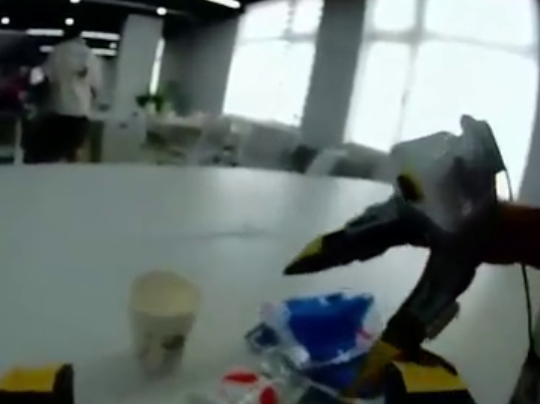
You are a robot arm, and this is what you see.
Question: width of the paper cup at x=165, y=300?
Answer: Approximately 5.3 centimeters.

